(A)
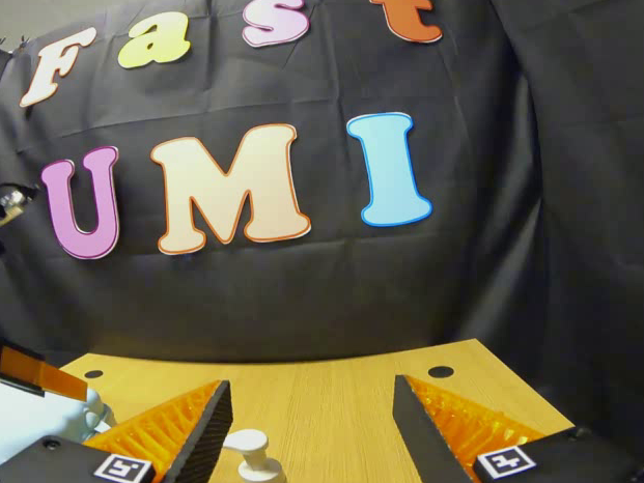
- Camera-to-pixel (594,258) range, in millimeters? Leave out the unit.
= 622
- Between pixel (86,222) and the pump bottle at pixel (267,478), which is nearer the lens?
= pump bottle at pixel (267,478)
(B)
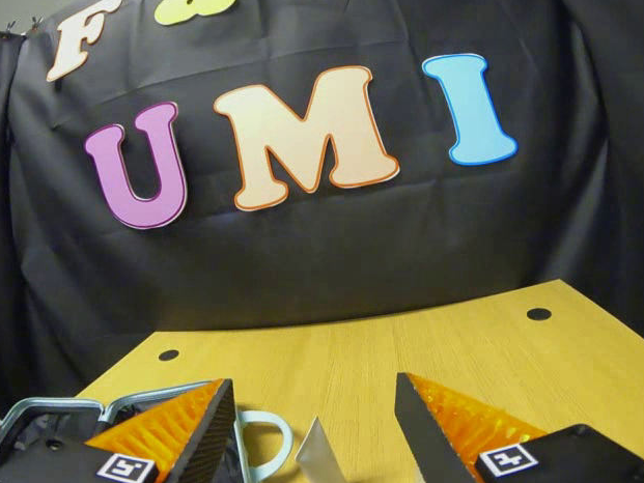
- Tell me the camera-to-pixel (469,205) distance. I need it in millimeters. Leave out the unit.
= 698
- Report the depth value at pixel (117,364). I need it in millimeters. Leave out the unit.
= 673
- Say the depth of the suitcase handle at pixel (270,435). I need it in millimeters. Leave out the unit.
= 422
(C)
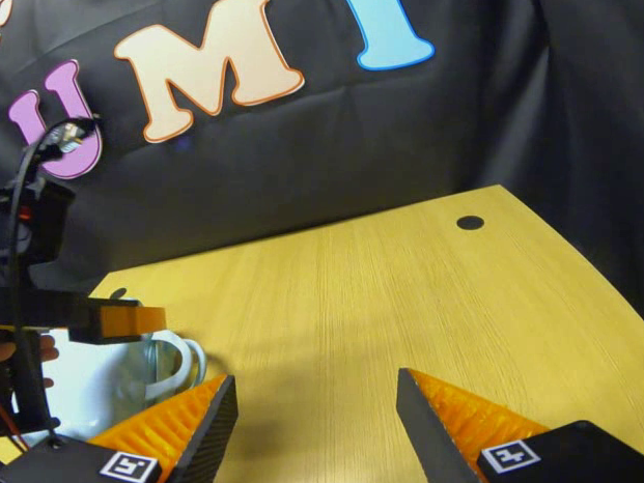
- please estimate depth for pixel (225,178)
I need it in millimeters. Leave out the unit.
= 717
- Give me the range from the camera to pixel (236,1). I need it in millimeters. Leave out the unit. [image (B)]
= 674
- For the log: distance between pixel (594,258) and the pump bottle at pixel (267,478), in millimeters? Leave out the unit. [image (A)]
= 851
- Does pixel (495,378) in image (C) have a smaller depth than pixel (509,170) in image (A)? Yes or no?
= yes
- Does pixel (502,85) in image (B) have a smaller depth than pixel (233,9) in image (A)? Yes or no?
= yes
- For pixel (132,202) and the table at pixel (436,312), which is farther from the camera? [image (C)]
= pixel (132,202)
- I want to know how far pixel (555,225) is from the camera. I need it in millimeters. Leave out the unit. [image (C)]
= 812
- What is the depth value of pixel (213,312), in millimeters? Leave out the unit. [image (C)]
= 593
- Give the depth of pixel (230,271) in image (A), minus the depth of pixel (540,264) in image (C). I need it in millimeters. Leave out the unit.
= 304
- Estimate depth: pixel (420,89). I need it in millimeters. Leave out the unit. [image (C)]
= 627
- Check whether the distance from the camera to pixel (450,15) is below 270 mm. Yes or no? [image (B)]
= no
